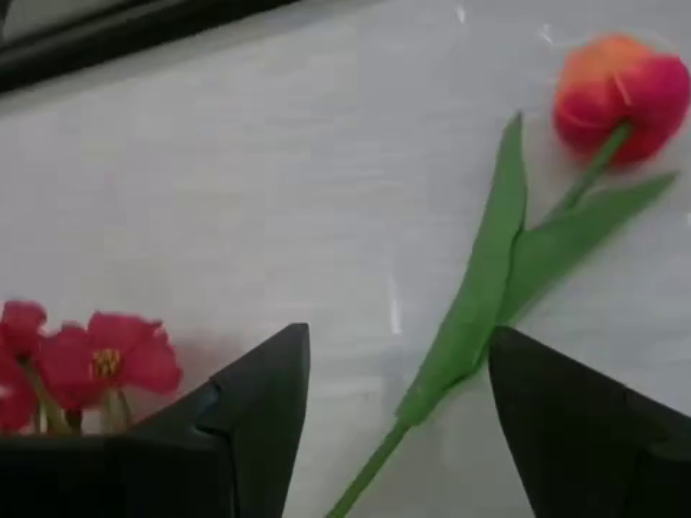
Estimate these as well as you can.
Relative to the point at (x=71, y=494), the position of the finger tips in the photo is higher.
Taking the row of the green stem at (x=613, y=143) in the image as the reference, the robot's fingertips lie below it.
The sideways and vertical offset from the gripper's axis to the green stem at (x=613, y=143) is 0.062 meters to the right and 0.041 meters up.
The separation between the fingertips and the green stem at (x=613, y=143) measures 0.084 meters.
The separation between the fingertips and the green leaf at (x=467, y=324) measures 0.032 meters.
